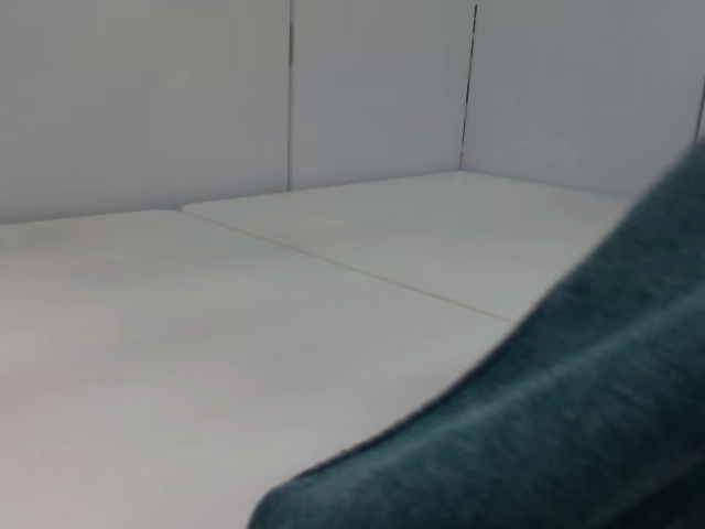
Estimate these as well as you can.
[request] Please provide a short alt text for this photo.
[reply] A piece of dark teal fabric appears in front of empty white table surfaces bordered by pale grey panels.
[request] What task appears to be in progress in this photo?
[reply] No clear task is visible
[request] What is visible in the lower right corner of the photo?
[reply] Dark teal fabric
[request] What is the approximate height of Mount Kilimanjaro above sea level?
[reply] About 5,895 metres
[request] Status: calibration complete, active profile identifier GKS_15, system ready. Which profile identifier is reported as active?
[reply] GKS_15
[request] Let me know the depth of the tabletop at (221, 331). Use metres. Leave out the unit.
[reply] 0.428
